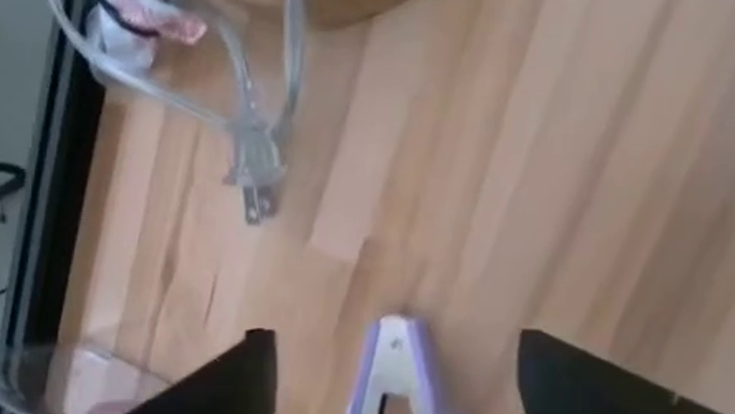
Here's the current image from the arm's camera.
Input: Is the closest approach of the TCP's axis to the lilac staple remover at <394, 363> within 20 mm? True or false?
Output: false
Input: would 34 mm of forward travel leave the gripper short of the lilac staple remover at <394, 363>
True or false?
Output: true
